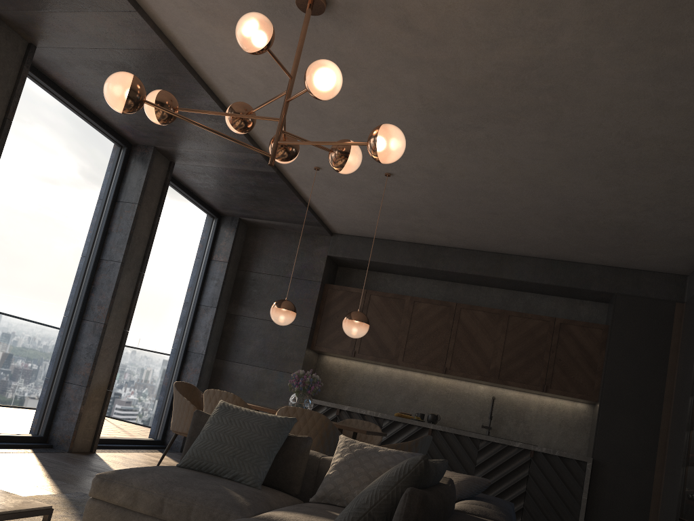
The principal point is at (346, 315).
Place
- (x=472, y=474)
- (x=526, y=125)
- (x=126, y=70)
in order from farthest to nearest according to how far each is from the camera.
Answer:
(x=472, y=474)
(x=126, y=70)
(x=526, y=125)

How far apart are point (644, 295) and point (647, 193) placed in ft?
6.70

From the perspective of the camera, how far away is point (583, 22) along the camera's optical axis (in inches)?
121

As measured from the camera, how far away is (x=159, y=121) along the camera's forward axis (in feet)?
11.0

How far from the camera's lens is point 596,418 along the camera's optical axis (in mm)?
6388

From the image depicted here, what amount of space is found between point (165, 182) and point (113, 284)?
4.03 ft

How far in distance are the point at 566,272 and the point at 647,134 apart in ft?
9.60

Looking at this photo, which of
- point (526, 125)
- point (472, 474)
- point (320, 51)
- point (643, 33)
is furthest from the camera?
point (472, 474)

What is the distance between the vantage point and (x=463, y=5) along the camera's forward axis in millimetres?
3146

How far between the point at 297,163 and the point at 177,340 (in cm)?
289

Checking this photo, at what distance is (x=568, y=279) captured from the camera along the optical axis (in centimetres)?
673

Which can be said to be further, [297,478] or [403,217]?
[403,217]

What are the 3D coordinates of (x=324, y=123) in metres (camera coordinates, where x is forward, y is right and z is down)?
(4.77, -0.18, -1.53)

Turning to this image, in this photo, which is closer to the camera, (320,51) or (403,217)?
(320,51)

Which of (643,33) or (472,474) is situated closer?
(643,33)

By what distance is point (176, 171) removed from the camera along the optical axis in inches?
254

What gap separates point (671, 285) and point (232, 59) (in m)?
5.07

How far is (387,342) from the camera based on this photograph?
23.9 ft

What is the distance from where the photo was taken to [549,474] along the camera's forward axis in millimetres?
6286

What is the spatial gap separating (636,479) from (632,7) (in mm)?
4769

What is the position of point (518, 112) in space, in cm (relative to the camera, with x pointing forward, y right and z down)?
(403, 115, -136)

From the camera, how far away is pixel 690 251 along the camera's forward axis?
5.75m

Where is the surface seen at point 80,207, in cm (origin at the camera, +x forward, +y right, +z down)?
(548, -244, -99)
